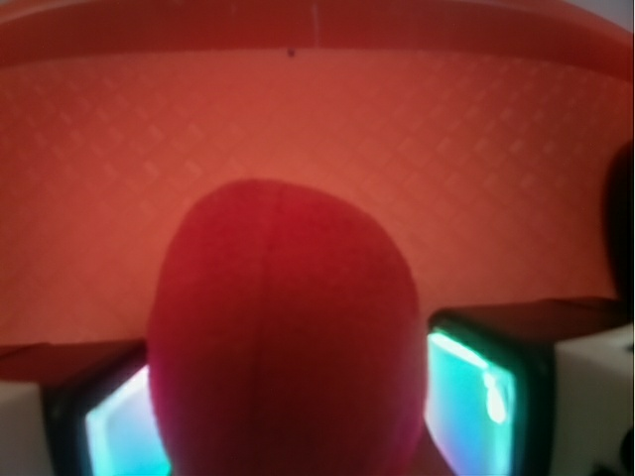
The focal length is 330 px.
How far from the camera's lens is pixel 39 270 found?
7.9 centimetres

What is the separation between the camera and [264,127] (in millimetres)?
90

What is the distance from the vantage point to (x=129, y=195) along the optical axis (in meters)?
0.086

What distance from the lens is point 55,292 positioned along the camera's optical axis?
7.9 cm

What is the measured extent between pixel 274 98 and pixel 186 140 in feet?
0.091

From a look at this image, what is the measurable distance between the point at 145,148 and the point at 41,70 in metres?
0.044

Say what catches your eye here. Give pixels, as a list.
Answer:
- red plush strawberry [284,338]

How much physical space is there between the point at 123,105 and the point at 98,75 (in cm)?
1.3

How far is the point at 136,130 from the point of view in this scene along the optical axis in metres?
0.091

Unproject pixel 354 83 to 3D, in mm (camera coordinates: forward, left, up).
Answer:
(95, -16, 47)

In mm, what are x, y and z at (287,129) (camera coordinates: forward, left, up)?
(90, 4, 31)

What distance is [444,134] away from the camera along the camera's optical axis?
0.301ft

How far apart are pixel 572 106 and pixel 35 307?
0.165 metres

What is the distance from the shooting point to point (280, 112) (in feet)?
0.302

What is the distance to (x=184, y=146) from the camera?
8.9cm
